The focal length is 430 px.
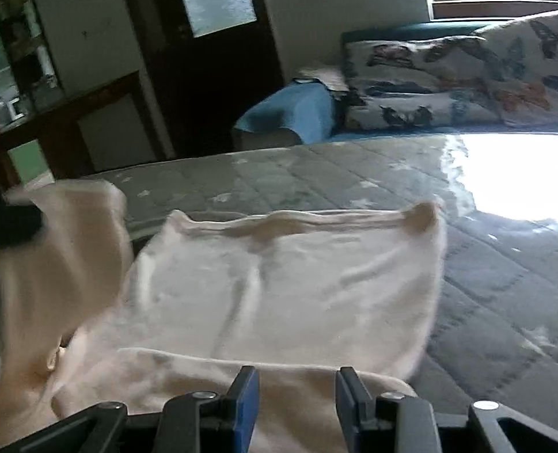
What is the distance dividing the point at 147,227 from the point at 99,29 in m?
2.53

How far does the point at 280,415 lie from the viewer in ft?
0.66

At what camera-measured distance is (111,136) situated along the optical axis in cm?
280.7

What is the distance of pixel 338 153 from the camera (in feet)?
1.80

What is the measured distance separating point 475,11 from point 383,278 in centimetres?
207.1

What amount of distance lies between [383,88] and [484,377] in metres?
1.63

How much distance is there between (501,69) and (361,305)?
160.9 centimetres

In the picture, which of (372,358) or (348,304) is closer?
(372,358)

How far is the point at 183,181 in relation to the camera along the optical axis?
0.61 meters

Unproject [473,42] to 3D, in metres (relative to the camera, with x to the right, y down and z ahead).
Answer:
(0.776, -0.771, 1.505)

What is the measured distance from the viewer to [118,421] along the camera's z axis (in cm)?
8.2

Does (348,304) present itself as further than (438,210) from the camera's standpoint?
No

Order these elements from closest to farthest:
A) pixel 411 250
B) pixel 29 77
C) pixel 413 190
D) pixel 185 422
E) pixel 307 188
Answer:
1. pixel 185 422
2. pixel 411 250
3. pixel 413 190
4. pixel 307 188
5. pixel 29 77

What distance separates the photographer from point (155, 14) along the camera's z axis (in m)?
2.40

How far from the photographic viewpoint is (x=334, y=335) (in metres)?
0.26

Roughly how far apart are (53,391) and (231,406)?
0.22 metres

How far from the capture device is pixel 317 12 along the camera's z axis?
1.92m

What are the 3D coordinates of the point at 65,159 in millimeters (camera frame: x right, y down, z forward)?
(-1638, -550, 2980)

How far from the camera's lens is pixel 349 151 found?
544 millimetres

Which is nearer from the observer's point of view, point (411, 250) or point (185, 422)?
point (185, 422)

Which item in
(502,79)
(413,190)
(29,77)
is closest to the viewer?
(413,190)

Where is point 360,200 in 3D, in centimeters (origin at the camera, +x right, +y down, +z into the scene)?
(8.1, -2.6, 41.9)

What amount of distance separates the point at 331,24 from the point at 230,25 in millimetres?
862
